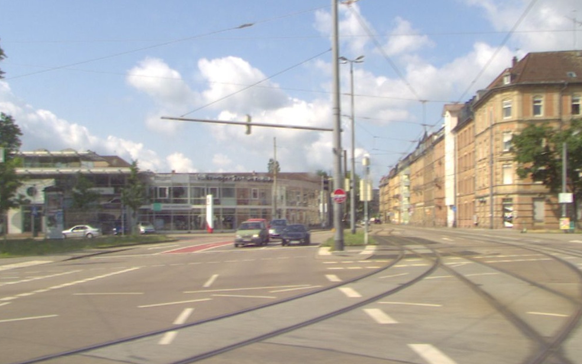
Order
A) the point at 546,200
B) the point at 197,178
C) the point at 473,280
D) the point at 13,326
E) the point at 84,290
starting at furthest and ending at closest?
the point at 197,178 → the point at 546,200 → the point at 473,280 → the point at 84,290 → the point at 13,326

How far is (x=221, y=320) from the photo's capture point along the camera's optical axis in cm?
845

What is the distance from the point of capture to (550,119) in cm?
6521

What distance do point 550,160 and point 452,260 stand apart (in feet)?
137

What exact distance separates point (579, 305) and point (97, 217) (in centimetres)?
7537

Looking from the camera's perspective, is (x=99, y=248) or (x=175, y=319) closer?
(x=175, y=319)

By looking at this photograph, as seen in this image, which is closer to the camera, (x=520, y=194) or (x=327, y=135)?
(x=327, y=135)

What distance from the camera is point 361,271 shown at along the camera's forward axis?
1676cm

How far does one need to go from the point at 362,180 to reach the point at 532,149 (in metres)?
29.5

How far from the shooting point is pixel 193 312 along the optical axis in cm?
933

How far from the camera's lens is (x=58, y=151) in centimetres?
7677

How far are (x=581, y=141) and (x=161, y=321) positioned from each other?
53213 mm

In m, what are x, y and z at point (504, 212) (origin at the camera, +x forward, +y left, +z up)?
(66.22, -23.80, -3.39)

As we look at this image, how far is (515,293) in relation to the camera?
11696 mm

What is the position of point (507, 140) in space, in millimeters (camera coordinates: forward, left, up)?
(58836, -21296, 3867)

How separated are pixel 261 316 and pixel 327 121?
733 inches

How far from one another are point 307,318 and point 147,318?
2416 mm

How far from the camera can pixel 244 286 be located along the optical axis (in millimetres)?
12860

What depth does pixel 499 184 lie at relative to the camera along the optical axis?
66.4 meters

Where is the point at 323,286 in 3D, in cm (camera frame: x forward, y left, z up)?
(1289, -70, -225)

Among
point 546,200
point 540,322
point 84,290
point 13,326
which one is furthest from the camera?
point 546,200

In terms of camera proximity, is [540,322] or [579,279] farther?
[579,279]

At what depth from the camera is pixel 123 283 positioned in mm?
13277
